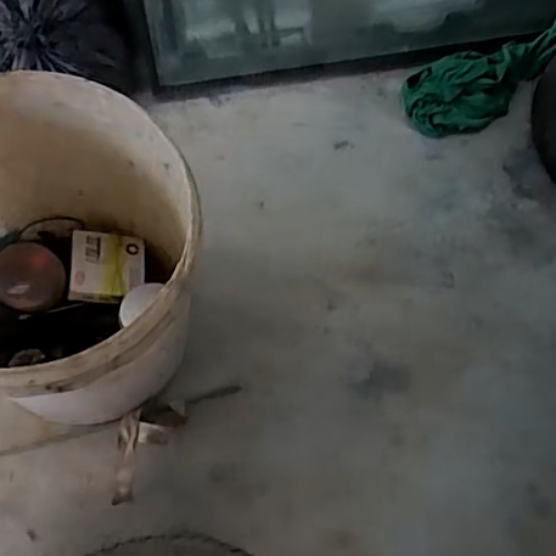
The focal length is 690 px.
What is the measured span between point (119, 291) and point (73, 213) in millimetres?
132

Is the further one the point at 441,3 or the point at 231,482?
the point at 441,3

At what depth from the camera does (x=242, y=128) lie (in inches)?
42.36

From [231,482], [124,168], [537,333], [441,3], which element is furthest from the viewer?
[441,3]

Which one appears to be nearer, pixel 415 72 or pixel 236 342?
pixel 236 342

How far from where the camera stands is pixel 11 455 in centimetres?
87.6

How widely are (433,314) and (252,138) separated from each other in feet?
1.270

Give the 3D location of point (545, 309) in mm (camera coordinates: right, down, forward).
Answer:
(377, 44, 980)

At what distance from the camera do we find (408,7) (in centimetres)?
206.2

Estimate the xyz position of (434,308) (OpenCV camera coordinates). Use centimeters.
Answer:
(22.0, 4.2, 97.0)

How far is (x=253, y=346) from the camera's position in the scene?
36.92 inches

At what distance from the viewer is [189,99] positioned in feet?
3.542

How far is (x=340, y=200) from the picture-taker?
1.040 meters

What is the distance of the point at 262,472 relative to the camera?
0.881 meters

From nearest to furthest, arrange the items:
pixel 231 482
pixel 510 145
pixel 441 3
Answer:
1. pixel 231 482
2. pixel 510 145
3. pixel 441 3

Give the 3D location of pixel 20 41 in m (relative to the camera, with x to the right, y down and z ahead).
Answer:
(-0.376, -0.344, 0.981)

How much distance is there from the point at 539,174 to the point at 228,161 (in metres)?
0.477

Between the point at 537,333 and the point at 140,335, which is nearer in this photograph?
the point at 140,335

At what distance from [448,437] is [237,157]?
0.511 metres

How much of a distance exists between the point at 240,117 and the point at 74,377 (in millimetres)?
615

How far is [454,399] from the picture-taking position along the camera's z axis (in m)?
0.935

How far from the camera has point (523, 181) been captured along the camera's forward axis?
1.060 m

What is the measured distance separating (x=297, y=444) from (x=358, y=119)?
1.687 ft
